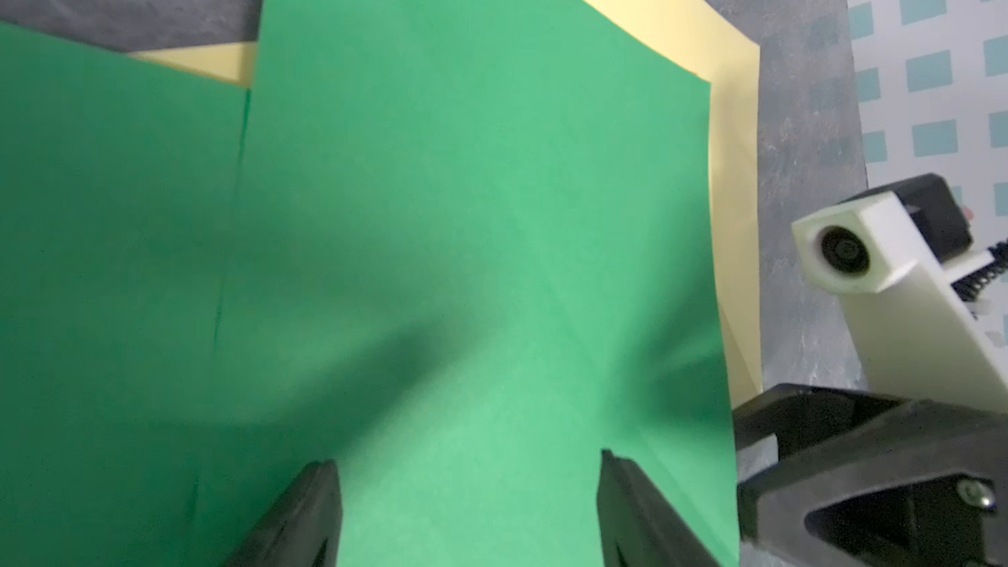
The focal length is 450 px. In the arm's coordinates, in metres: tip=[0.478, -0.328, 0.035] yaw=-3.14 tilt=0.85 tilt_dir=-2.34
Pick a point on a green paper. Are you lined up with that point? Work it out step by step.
Green paper: pixel (473, 208)
Where the gripper would land, going straight down: (415, 467)
Error right in the picture ~ 0.016 m
Error up in the picture ~ 0.059 m
Picture right, in the arm's axes = (cos(yaw), sin(yaw)) = (cos(-3.14), sin(-3.14)) = (-1.000, -0.002)
Picture up, in the arm's axes = (-sin(yaw), cos(yaw)) = (0.002, -1.000)
Move = error right * picture right + error up * picture up = 0.016 * (-1.000, -0.002) + 0.059 * (0.002, -1.000) = (-0.016, -0.059) m
New position = tip + move = (0.478, -0.328) + (-0.016, -0.059) = (0.462, -0.387) m
Distance to move = sqrt((-0.016)**2 + (-0.059)**2) = 0.061 m
Lined up (within 0.02 m)? 0.061 >= 0.02, so no
